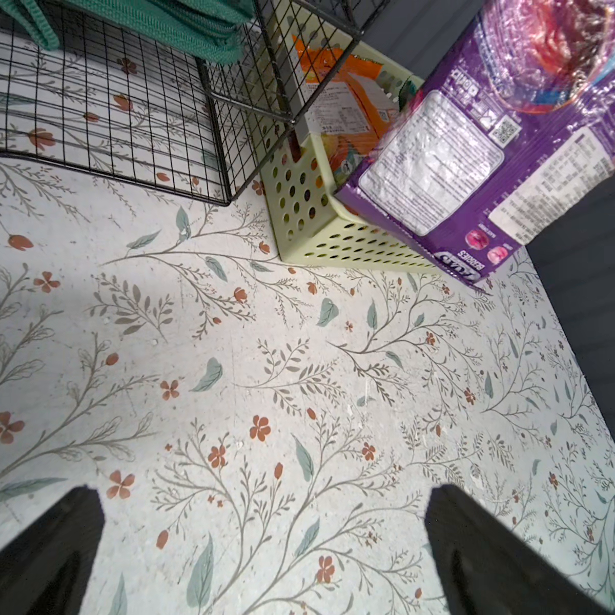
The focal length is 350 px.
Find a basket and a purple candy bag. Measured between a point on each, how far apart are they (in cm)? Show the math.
Basket: at (323, 236), depth ≈ 26.4 cm
Purple candy bag: at (541, 101), depth ≈ 19.1 cm
Gap across the image ≈ 12.2 cm
Depth gap = 26.4 - 19.1 = 7.3 cm
Total distance = √(gap across the image² + depth gap²) = √(12.2² + 7.3²) = 14.2 cm
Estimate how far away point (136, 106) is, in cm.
27.7
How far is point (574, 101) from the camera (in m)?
0.188
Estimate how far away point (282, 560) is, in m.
0.217
